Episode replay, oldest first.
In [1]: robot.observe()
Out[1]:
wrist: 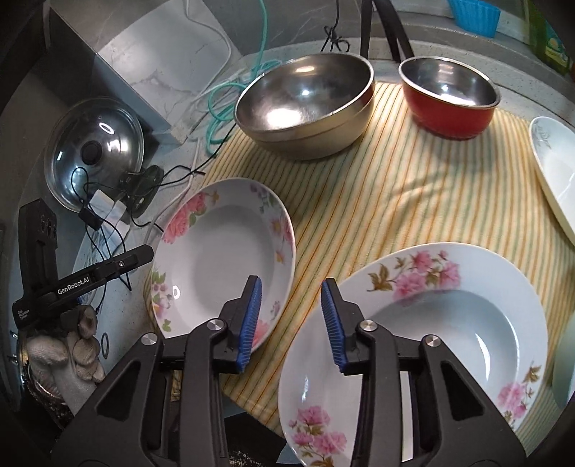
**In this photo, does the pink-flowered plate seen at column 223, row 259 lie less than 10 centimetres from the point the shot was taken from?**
nope

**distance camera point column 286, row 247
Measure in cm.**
16.2 centimetres

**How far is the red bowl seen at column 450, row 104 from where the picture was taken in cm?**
12.3 centimetres

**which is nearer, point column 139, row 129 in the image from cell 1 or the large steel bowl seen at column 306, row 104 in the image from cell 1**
the large steel bowl seen at column 306, row 104 in the image from cell 1

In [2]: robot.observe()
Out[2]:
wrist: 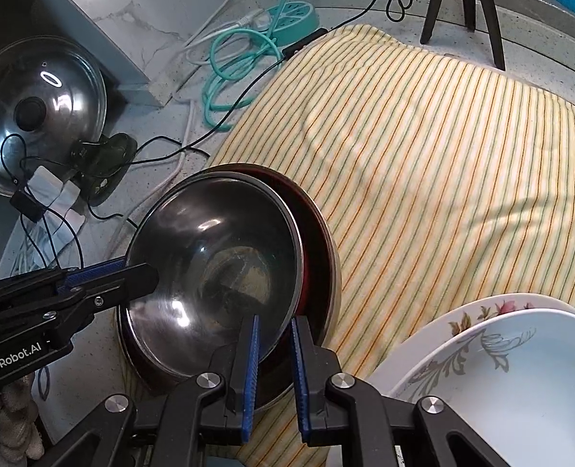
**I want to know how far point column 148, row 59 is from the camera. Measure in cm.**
37.9 centimetres

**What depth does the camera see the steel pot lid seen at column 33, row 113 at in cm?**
32.6 centimetres

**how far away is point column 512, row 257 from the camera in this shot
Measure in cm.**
15.7 centimetres

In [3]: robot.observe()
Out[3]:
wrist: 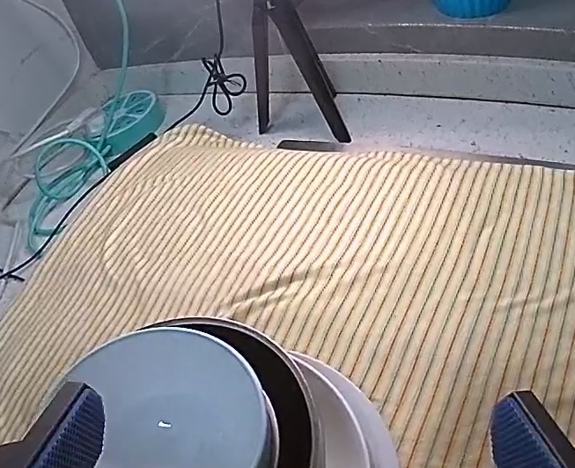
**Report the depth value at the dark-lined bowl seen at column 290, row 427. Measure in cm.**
21.3 centimetres

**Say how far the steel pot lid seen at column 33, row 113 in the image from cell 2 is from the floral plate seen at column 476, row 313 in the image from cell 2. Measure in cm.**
60.9 centimetres

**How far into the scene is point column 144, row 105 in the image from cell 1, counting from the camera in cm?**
36.2 centimetres

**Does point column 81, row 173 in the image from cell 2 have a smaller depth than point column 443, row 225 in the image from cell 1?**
nope

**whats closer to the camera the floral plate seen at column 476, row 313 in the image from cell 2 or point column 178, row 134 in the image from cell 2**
the floral plate seen at column 476, row 313 in the image from cell 2

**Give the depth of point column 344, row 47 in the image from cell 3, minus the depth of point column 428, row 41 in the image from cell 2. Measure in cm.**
30.0 centimetres

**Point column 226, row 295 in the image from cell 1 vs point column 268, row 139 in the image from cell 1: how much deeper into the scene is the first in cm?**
3.0 centimetres

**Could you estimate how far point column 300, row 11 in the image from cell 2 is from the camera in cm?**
37.3 centimetres

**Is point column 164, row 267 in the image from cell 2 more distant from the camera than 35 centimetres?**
nope

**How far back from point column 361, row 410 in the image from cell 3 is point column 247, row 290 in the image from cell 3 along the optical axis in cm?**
12.2 centimetres

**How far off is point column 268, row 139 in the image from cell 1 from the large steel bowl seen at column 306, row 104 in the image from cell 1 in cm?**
9.3 centimetres

